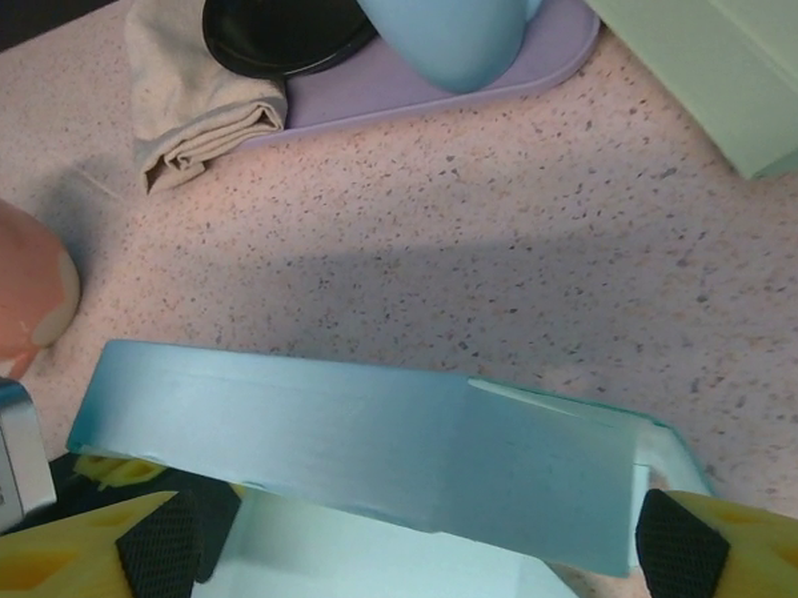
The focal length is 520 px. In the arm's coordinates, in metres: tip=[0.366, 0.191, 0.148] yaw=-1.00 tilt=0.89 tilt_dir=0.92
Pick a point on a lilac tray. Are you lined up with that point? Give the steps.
Lilac tray: pixel (372, 87)
Going straight down, the gripper lands at: (477, 519)
Gap right in the picture ≈ -0.079 m
Gap up in the picture ≈ 0.246 m
Picture right, in the arm's axes = (cos(yaw), sin(yaw)) = (cos(-1.00), sin(-1.00)) = (0.540, -0.841)
Picture up, in the arm's axes = (-sin(yaw), cos(yaw)) = (0.841, 0.540)
Move = gap right × picture right + gap up × picture up = -0.079 × (0.540, -0.841) + 0.246 × (0.841, 0.540) = (0.164, 0.199) m
Target = tip + move = (0.366, 0.191) + (0.164, 0.199) = (0.530, 0.390) m
Distance to move = √(0.164² + 0.199²) = 0.258 m
Lined up (within 0.02 m)? 0.258 ≥ 0.02, so no
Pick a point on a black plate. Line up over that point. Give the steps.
Black plate: pixel (259, 39)
Going straight down, the gripper lands at: (477, 519)
Gap right in the picture ≈ -0.153 m
Gap up in the picture ≈ 0.299 m
Picture right, in the arm's axes = (cos(yaw), sin(yaw)) = (cos(-1.00), sin(-1.00)) = (0.540, -0.841)
Picture up, in the arm's axes = (-sin(yaw), cos(yaw)) = (0.841, 0.540)
Move = gap right × picture right + gap up × picture up = -0.153 × (0.540, -0.841) + 0.299 × (0.841, 0.540) = (0.169, 0.290) m
Target = tip + move = (0.366, 0.191) + (0.169, 0.290) = (0.535, 0.481) m
Distance to move = √(0.169² + 0.290²) = 0.336 m
Lined up before the move (within 0.02 m)? 0.336 ≥ 0.02, so no
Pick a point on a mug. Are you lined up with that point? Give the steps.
Mug: pixel (31, 285)
Going straight down, the gripper lands at: (477, 519)
Gap right in the picture ≈ -0.304 m
Gap up in the picture ≈ 0.142 m
Picture right, in the arm's axes = (cos(yaw), sin(yaw)) = (cos(-1.00), sin(-1.00)) = (0.540, -0.841)
Picture up, in the arm's axes = (-sin(yaw), cos(yaw)) = (0.841, 0.540)
Move = gap right × picture right + gap up × picture up = -0.304 × (0.540, -0.841) + 0.142 × (0.841, 0.540) = (-0.045, 0.332) m
Target = tip + move = (0.366, 0.191) + (-0.045, 0.332) = (0.321, 0.523) m
Distance to move = √((-0.045)² + 0.332²) = 0.335 m
Lined up (within 0.02 m)? 0.335 ≥ 0.02, so no
